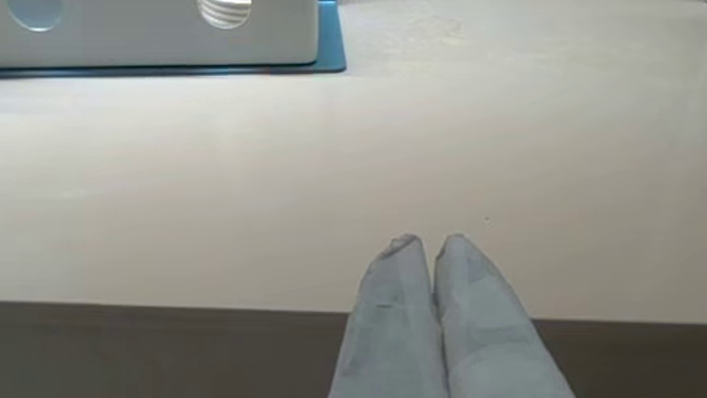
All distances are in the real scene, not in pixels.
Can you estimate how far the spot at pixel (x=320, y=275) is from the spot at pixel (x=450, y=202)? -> Somewhere around 11.1 cm.
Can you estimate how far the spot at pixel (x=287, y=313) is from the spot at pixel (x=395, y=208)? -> Somewhere around 11.9 cm.
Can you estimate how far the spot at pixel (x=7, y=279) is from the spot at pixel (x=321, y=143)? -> Somewhere around 22.9 cm.
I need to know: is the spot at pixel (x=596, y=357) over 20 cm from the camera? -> yes
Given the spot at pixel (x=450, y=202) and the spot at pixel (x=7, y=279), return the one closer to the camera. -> the spot at pixel (x=7, y=279)
